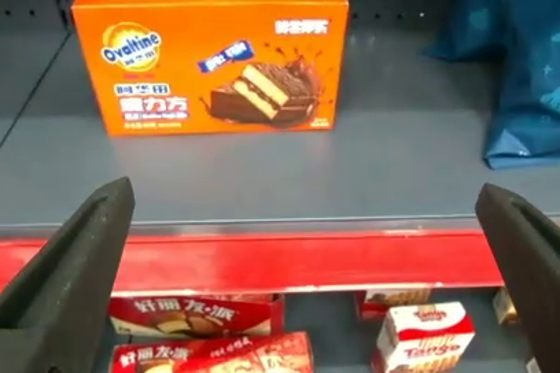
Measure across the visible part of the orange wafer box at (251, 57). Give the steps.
True size ≈ 17.7 cm
Opposite edges: (86, 59), (341, 57)
Size in pixels = √((341 - 86)² + (59 - 57)²) = 255 px
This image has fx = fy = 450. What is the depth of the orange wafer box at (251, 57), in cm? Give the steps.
Depth = focal length · true size / size in pixels = 450 · 17.7 / 255 = 31.2 cm
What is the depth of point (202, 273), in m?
0.291
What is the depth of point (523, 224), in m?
0.102
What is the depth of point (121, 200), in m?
0.112
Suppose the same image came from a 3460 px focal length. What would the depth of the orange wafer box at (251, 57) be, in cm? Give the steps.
Depth = focal length · true size / size in pixels = 3460 · 17.7 / 255 = 240.2 cm
